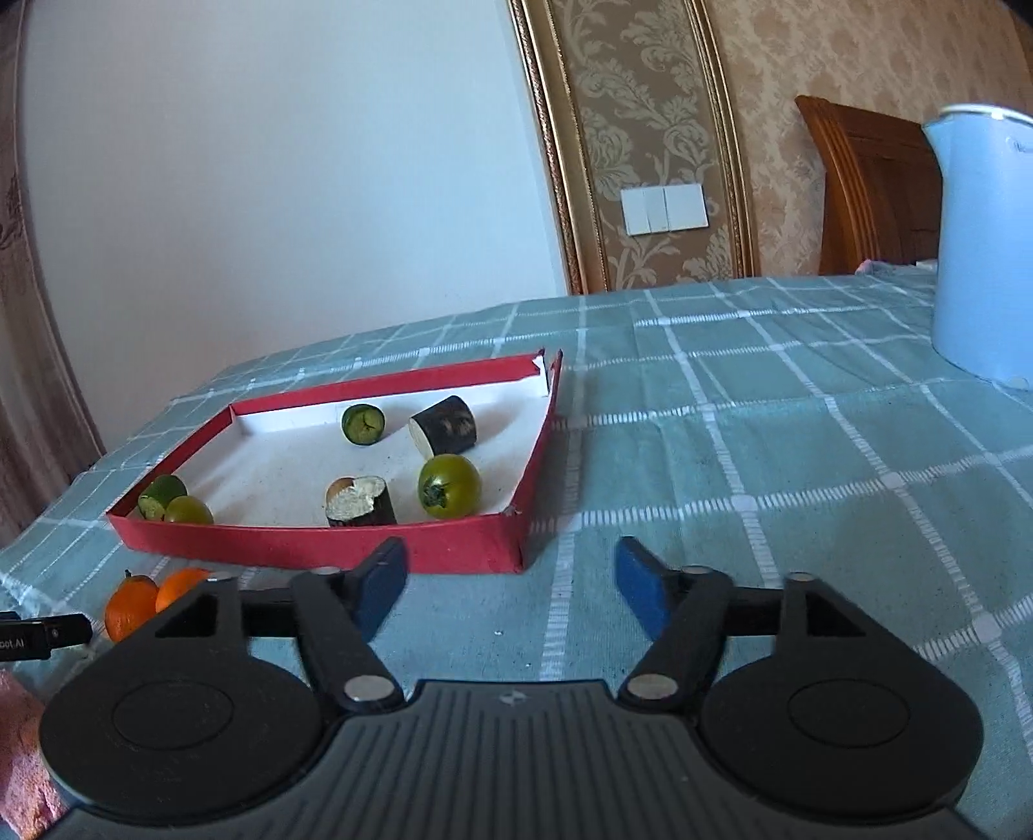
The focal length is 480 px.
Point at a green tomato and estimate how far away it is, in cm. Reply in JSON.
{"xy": [449, 486], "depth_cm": 23.1}
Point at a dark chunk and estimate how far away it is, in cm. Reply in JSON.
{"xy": [362, 503], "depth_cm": 22.6}
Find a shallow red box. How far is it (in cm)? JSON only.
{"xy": [452, 550], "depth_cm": 20.1}
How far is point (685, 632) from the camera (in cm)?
7.0
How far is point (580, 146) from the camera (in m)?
0.732
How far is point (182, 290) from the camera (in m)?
0.816
